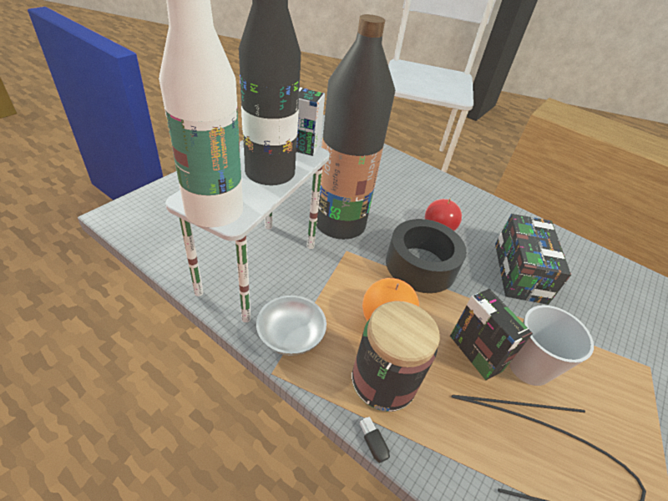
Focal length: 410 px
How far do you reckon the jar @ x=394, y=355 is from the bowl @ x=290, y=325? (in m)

0.179 metres

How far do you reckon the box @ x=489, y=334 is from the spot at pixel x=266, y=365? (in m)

0.265 metres

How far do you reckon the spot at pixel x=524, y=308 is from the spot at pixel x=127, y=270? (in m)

1.447 metres

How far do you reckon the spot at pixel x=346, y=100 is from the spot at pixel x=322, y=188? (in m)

0.147 metres

